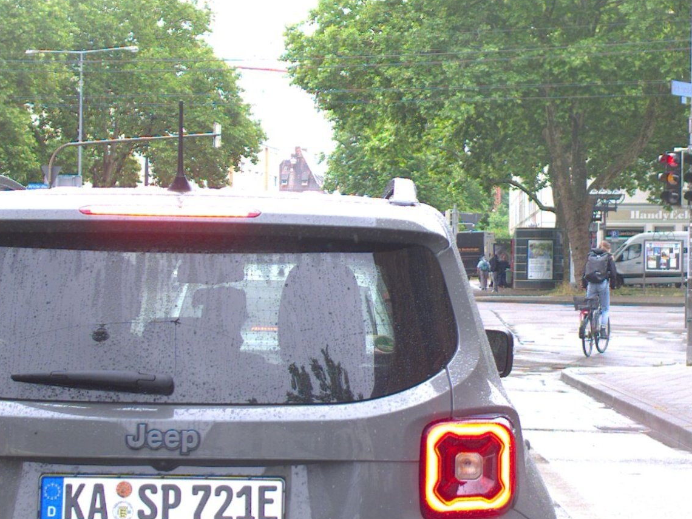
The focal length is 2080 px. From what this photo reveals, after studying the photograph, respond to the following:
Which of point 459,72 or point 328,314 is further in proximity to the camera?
point 459,72

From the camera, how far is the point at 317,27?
249 feet

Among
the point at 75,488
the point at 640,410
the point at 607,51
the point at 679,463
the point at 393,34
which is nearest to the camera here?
the point at 75,488

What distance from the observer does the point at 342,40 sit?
74.9 metres

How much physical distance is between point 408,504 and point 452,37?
6743 cm

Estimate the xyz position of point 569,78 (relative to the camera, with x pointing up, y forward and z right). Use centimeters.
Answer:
(682, 7853, 844)

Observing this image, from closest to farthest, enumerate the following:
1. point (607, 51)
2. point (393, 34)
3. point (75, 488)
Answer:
1. point (75, 488)
2. point (607, 51)
3. point (393, 34)

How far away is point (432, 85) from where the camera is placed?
72.0m

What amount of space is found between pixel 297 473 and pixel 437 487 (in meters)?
0.31

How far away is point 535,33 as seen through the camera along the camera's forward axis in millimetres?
74563

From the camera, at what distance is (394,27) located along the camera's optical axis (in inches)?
2999

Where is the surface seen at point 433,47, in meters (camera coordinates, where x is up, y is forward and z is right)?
(7.27, 71.60, 3.00)

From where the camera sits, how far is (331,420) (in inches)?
171

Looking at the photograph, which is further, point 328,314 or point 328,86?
point 328,86

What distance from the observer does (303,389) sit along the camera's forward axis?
442 cm

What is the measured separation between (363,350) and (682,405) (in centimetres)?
1648

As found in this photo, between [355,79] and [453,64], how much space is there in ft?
13.8

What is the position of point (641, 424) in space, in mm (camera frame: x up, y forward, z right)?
(-1565, 19769, 2825)

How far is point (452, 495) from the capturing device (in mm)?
4529

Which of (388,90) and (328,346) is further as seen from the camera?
(388,90)

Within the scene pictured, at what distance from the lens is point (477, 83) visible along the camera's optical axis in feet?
232

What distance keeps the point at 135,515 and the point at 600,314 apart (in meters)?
28.6

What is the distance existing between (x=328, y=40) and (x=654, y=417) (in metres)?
55.6
